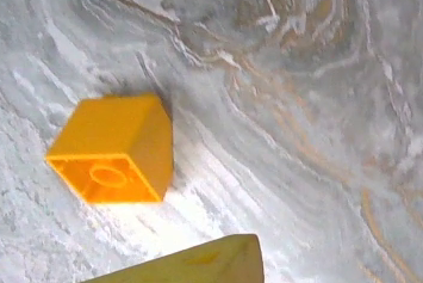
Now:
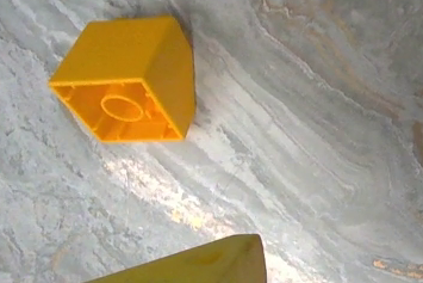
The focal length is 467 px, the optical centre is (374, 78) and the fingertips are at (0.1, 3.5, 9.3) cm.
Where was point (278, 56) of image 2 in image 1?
[246, 129]
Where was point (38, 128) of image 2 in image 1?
[31, 188]
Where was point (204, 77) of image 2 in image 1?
[181, 145]
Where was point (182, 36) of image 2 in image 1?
[163, 110]
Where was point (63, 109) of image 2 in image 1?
[55, 174]
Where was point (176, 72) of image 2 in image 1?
[157, 142]
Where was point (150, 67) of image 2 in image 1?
[134, 143]
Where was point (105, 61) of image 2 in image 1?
[95, 137]
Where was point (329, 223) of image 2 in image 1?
[288, 276]
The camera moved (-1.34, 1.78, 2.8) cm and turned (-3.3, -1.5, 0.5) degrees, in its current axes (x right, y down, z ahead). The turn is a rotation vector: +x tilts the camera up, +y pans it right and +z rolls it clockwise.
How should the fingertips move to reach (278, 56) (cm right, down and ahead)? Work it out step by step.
In image 1: (246, 129)
Lens distortion: small
With the camera's turn undone = (246, 129) rotated by (3.3, 1.5, -0.5) degrees = (260, 103)
Shift in y = 103 - 56 = 47 px
Pixels from centre = 103 - 78 = 25 px
Depth = (focal length · move down - pixels from centre · move ahead) / shift = (467 · 1.78 - 25 · 2.8) / 47 = (831.26 - 70) / 47 = 761.26 / 47 = 16.2 cm
Right of the camera = (x - centre x) · depth / focal length = (278 - 374) · 16.2 / 467 = -3.3 cm
Down from the camera = (y - centre y) · depth / focal length = (56 - 78) · 16.2 / 467 = -0.8 cm
From the fingertips = (right, down, depth) - fingertips = (-3.3, -0.8, 16.2) - (0.1, 3.5, 9.3) = (-3.4, -4.3, 6.9) cm
Would closing now pinch that exact spot? no
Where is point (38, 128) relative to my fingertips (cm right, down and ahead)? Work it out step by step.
In image 1: (31, 188)
Lens distortion: small
With the camera's turn undone = (31, 188) rotated by (3.3, 1.5, -0.5) degrees = (54, 161)
Shift in y = 161 - 128 = 33 px
Pixels from centre = 161 - 78 = 83 px
Depth = (focal length · move down - pixels from centre · move ahead) / shift = (467 · 1.78 - 83 · 2.8) / 33 = (831.26 - 232.4) / 33 = 598.86 / 33 = 18.1 cm
Right of the camera ≈ -13.2 cm
Down from the camera ≈ 2.0 cm
From the fingertips = (right, down, depth) - fingertips = (-13.2, 2.0, 18.1) - (0.1, 3.5, 9.3) = (-13.3, -1.5, 8.8) cm
Would closing now pinch that exact spot? no
